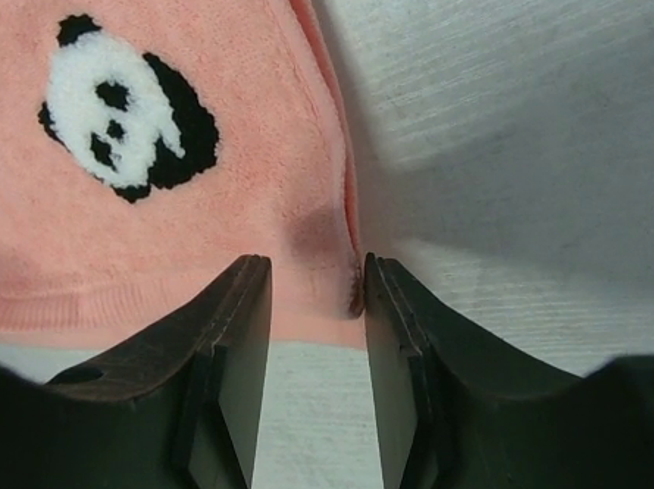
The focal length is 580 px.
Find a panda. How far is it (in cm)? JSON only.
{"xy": [127, 116], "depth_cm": 17.3}
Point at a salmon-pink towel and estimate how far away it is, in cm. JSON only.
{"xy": [97, 116], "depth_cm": 17.8}
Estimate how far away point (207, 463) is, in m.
0.07
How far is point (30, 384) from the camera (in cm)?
3.7
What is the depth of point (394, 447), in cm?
10.4
